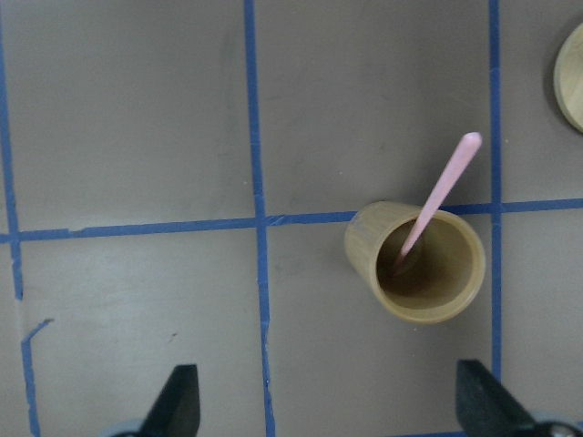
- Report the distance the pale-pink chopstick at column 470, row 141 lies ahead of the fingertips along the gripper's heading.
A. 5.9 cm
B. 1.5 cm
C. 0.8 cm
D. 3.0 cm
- A
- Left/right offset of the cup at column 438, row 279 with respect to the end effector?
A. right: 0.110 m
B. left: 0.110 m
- A
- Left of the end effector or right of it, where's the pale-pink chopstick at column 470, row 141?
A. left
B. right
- B
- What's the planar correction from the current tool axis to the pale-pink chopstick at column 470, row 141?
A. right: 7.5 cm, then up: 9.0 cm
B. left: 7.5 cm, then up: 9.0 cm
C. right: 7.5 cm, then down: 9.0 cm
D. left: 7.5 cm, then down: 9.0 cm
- A
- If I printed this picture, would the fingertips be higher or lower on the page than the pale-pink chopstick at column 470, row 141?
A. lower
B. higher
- A
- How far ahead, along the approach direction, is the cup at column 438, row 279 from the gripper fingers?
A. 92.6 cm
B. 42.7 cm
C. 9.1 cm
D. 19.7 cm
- D
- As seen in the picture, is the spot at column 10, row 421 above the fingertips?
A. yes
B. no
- B
